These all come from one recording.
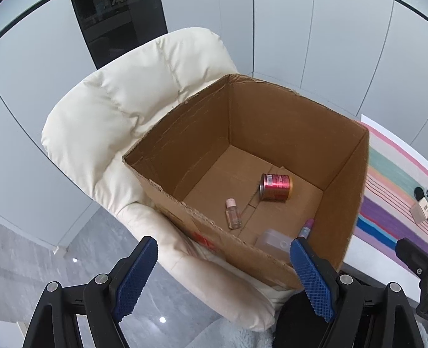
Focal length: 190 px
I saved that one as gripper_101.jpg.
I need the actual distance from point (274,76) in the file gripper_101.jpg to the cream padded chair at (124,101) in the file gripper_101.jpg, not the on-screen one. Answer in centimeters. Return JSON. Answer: {"result_cm": 133.8}
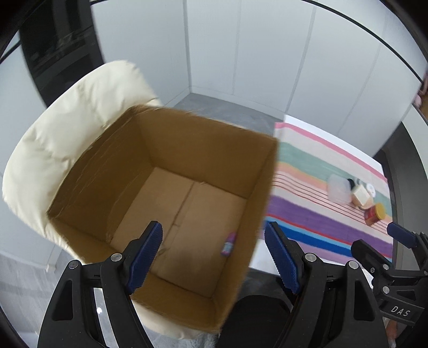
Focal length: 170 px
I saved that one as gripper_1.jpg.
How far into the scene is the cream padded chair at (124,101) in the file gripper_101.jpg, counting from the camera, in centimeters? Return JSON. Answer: {"result_cm": 36.0}
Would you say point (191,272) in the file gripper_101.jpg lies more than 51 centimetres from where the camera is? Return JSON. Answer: {"result": false}
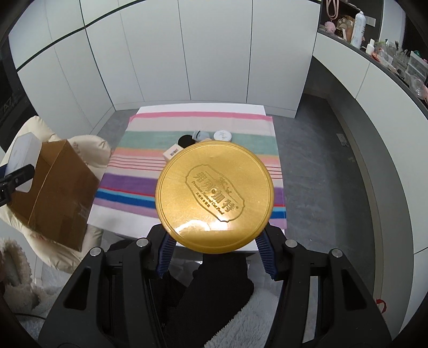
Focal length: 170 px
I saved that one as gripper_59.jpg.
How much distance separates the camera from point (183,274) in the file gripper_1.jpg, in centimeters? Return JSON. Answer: {"result_cm": 32.0}
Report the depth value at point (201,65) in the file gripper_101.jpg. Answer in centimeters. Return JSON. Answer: {"result_cm": 43.8}
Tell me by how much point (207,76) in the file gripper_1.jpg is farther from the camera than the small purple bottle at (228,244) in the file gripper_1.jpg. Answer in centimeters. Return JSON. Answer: {"result_cm": 84.7}
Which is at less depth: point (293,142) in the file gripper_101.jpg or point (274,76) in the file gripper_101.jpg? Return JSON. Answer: {"result": "point (293,142) in the file gripper_101.jpg"}
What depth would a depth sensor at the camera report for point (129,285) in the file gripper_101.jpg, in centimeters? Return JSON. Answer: {"result_cm": 7.0}
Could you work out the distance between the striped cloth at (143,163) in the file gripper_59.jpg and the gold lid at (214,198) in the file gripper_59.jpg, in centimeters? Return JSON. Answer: {"result_cm": 46.1}
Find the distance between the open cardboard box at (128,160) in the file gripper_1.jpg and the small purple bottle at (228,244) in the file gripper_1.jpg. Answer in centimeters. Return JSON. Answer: {"result_cm": 30.1}
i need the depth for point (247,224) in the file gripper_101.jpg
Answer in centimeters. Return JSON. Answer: {"result_cm": 39.5}
